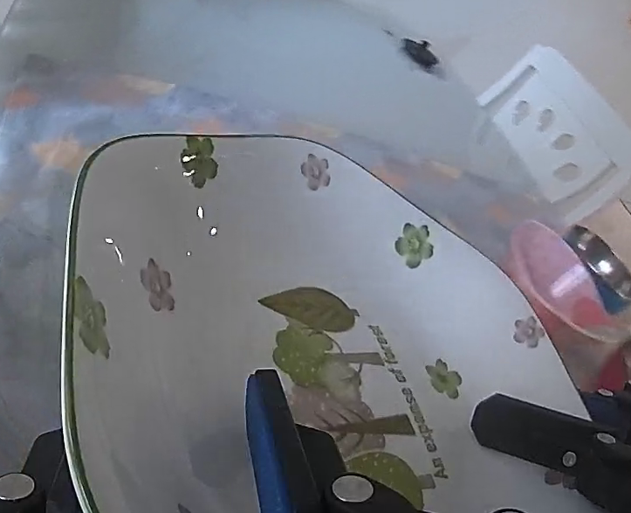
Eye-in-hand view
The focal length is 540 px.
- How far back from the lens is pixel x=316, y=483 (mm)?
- 88 millimeters
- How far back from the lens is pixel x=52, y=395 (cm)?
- 24.1 centimeters
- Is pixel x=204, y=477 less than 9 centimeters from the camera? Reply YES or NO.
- NO
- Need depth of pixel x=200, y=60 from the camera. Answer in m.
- 0.548 meters
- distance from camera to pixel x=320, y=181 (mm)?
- 201 millimeters
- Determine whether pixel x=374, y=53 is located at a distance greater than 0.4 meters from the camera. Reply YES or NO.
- YES
